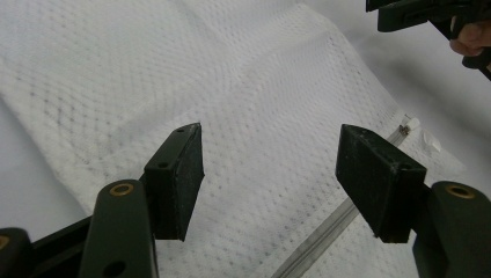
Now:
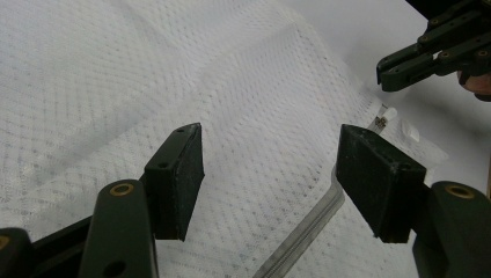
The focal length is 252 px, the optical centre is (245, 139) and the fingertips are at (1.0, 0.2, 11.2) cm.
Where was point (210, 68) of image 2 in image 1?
[254, 65]
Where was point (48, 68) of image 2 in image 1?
[114, 52]
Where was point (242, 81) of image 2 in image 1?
[283, 80]
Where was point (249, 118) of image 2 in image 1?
[289, 114]
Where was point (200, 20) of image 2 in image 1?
[245, 21]
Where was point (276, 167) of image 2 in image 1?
[306, 167]
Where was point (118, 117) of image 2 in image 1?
[176, 101]
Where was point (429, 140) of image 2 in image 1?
[448, 151]
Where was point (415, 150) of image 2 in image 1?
[435, 159]
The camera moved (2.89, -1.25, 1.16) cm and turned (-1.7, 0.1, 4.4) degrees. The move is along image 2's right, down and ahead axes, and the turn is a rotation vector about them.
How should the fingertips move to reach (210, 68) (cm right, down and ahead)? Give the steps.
In image 1: (254, 65)
Lens distortion: small
Without the rotation = (254, 65) rotated by (1.7, -0.1, -4.4) degrees = (248, 56)
Parallax in x = 248 - 210 = 38 px
Pixels from centre = 248 - 245 = 3 px
Depth = (focal length * move right - pixels from centre * move ahead) / parallax = (252 * 2.89 - 3 * 1.16) / 38 = (728.28 - 3.48) / 38 = 724.8 / 38 = 19.1 cm
Right of the camera = (x - centre x) * depth / focal length = (210 - 245) * 19.1 / 252 = -2.7 cm
Down from the camera = (y - centre y) * depth / focal length = (68 - 139) * 19.1 / 252 = -5.4 cm
Offset = (right, down, depth) - fingertips = (-2.7, -5.4, 19.1) - (1.0, 0.2, 11.2) = (-3.7, -5.6, 7.9) cm
Between the fingers? no
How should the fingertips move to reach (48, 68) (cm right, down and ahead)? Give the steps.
In image 1: (114, 52)
Lens distortion: small
Without the rotation = (114, 52) rotated by (1.7, -0.1, -4.4) degrees = (105, 54)
Parallax in x = 105 - 48 = 57 px
Pixels from centre = 105 - 245 = -140 px
Depth = (focal length * move right - pixels from centre * move ahead) / parallax = (252 * 2.89 - (-140) * 1.16) / 57 = (728.28 - (-162.4)) / 57 = 890.68 / 57 = 15.6 cm
Right of the camera: about -12.4 cm
Down from the camera: about -4.4 cm
Offset = (right, down, depth) - fingertips = (-12.4, -4.4, 15.6) - (1.0, 0.2, 11.2) = (-13.4, -4.6, 4.4) cm
Between the fingers? no
